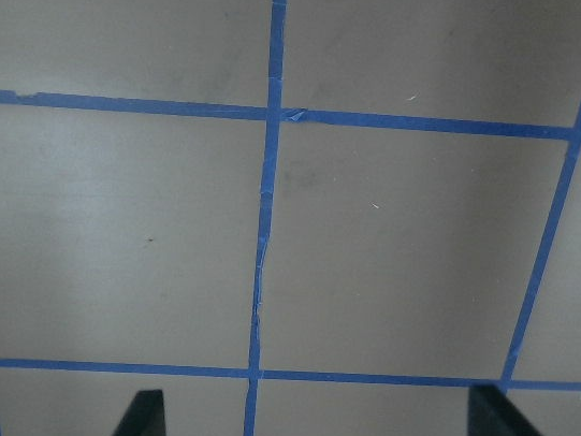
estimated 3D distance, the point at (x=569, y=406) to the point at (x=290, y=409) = 10.7 in
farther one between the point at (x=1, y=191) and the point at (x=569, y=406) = the point at (x=569, y=406)
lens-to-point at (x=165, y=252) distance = 16.1 in
